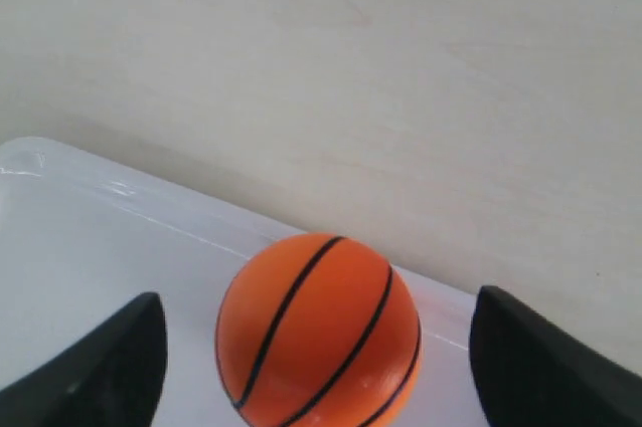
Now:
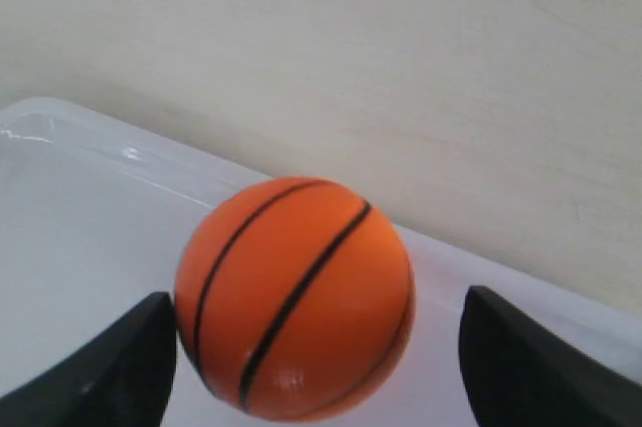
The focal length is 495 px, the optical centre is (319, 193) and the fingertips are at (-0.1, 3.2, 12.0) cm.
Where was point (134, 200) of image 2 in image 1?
[124, 230]
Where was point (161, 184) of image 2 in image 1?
[149, 216]
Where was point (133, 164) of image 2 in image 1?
[124, 199]
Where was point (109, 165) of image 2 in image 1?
[101, 199]
